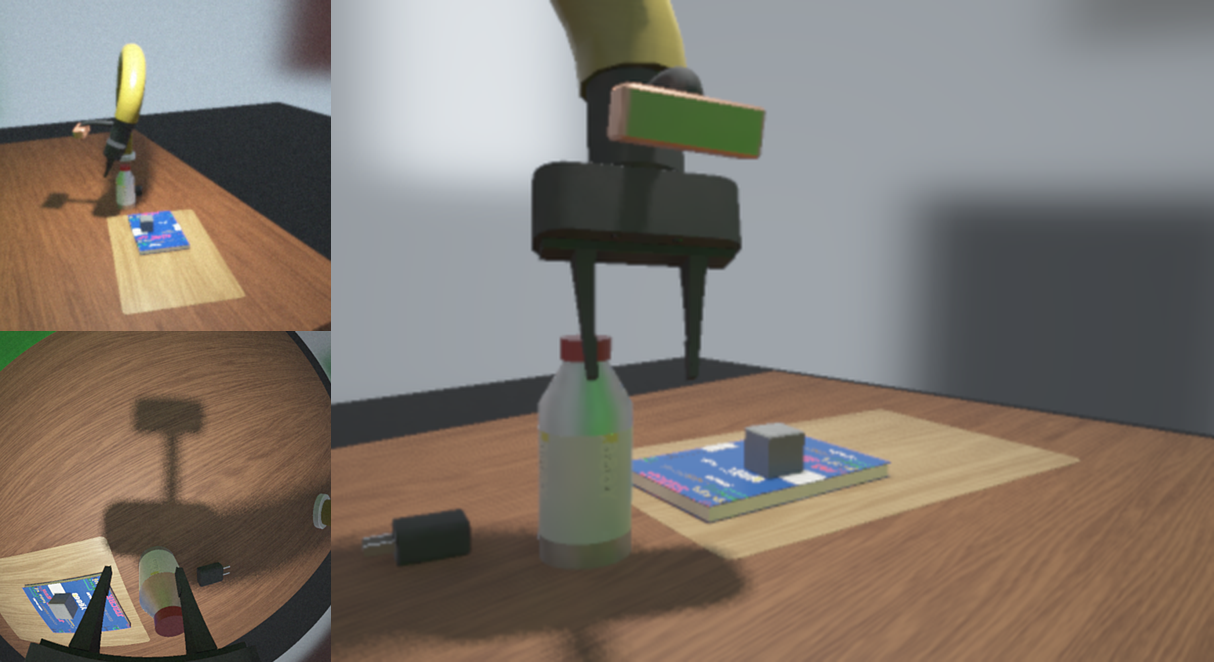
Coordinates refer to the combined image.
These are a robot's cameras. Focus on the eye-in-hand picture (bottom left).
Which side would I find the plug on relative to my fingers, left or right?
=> right
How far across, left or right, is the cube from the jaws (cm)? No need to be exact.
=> 13cm left
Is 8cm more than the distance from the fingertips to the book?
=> no
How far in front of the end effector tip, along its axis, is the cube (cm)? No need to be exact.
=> about 2cm
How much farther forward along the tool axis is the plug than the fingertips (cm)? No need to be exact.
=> about 7cm
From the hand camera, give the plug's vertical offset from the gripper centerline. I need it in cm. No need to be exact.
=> 10cm down
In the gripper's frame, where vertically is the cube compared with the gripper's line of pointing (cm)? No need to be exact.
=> 12cm down
